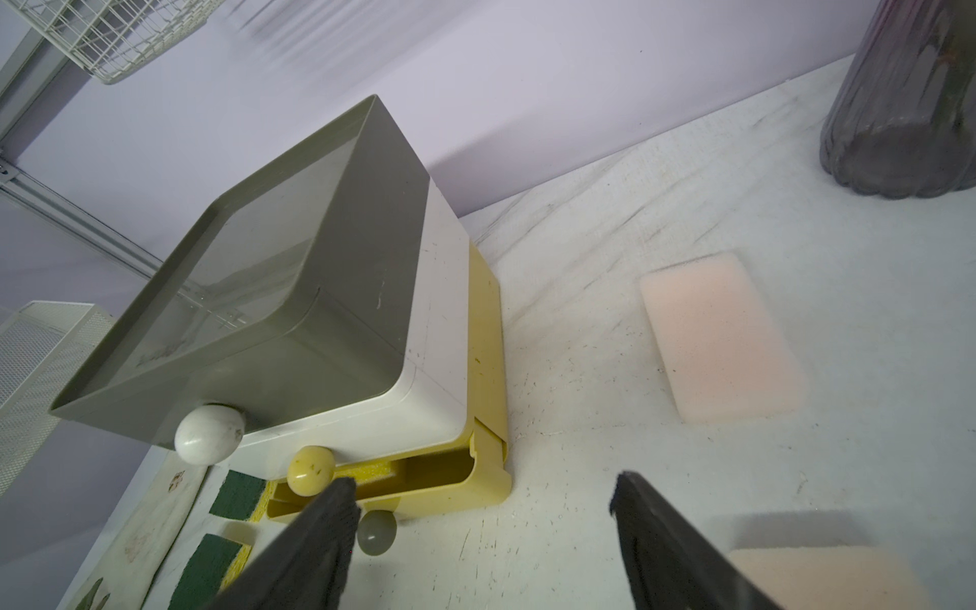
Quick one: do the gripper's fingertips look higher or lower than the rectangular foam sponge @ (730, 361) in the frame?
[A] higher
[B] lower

[B] lower

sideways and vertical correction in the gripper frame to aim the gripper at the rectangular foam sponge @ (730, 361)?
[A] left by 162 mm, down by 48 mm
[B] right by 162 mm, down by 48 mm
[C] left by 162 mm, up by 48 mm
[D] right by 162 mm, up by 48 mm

[B] right by 162 mm, down by 48 mm

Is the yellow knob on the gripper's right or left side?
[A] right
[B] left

[B] left

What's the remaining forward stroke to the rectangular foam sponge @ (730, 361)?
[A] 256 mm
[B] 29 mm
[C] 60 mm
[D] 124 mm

[D] 124 mm

